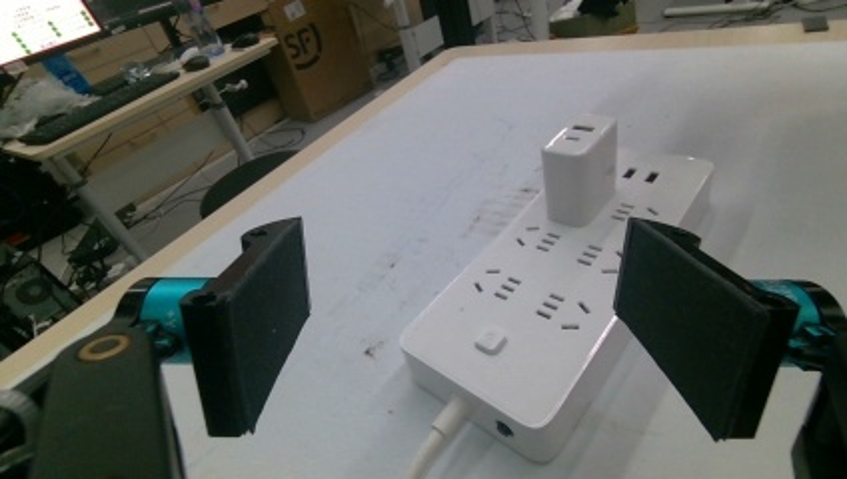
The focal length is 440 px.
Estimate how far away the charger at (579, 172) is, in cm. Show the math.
Physical size ≈ 6.4 cm
Endpoints: (579, 116), (579, 226)
Size in pixels = 226 - 116 = 110 px
Distance = focal length × physical size / size in pixels = 440 × 6.4 / 110 = 25.6 cm
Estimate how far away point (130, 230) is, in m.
2.049
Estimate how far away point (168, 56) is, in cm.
152.4
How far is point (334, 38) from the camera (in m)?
2.504
